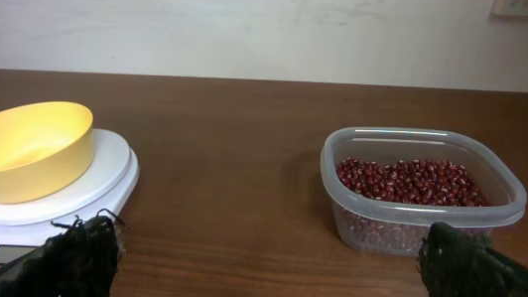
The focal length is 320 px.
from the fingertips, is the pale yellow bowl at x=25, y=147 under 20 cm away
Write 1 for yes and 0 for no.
0
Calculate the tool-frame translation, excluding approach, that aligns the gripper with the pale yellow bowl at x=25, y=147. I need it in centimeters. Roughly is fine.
26 to the left; 10 down
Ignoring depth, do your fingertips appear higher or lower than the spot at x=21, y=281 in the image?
higher
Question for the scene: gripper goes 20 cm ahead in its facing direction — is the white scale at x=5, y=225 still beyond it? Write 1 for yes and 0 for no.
0
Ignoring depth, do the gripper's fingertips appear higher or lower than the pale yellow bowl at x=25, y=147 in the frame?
lower
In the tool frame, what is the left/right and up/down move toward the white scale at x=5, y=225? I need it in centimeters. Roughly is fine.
23 to the left; 13 down
